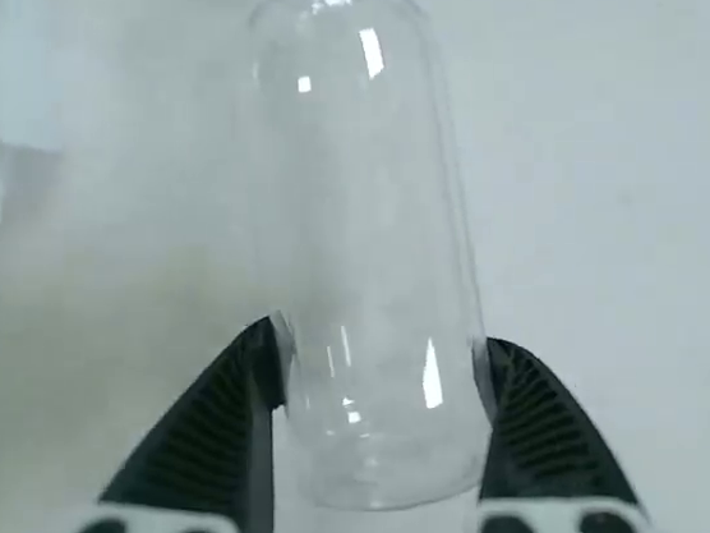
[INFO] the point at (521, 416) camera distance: 0.096 meters
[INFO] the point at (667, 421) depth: 0.204 meters
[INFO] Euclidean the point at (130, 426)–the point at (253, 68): 0.095 meters
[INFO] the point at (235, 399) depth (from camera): 0.103 meters
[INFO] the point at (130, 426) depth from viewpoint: 0.147 meters
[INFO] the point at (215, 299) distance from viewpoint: 0.151 meters
